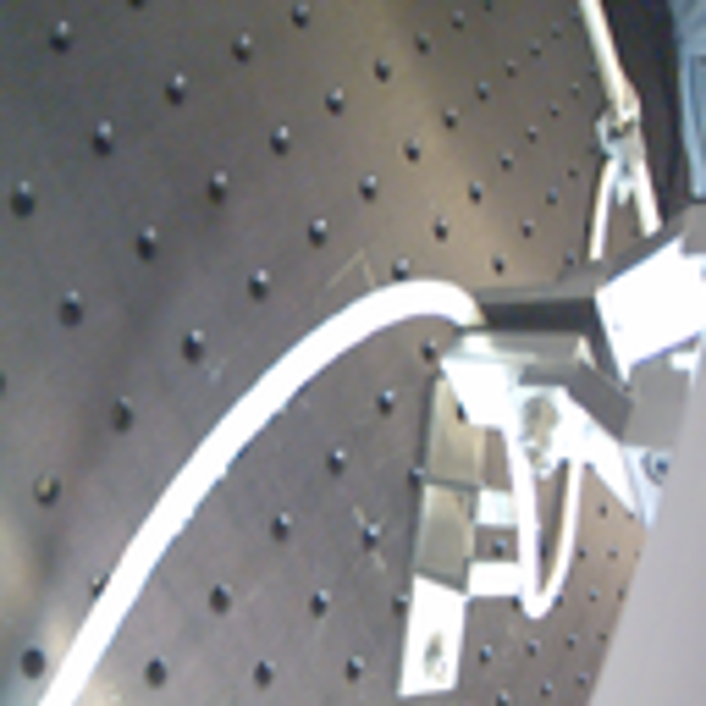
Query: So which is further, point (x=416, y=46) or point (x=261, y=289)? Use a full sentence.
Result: Out of point (x=416, y=46) and point (x=261, y=289), the one further from the camera is point (x=416, y=46).
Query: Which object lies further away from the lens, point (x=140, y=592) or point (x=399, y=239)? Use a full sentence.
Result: Ranking point (x=140, y=592) and point (x=399, y=239) by depth, the farther comes out as point (x=399, y=239).
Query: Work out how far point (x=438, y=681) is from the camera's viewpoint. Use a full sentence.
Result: Point (x=438, y=681) has a depth from the camera of 19.7 cm.
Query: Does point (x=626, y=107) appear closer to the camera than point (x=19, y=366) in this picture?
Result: no
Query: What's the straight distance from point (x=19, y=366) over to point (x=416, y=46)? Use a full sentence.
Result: The direct distance between point (x=19, y=366) and point (x=416, y=46) works out to 15.7 cm.
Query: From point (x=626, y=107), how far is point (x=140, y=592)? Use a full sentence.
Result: The estimated distance from point (x=140, y=592) to point (x=626, y=107) is 32.9 cm.
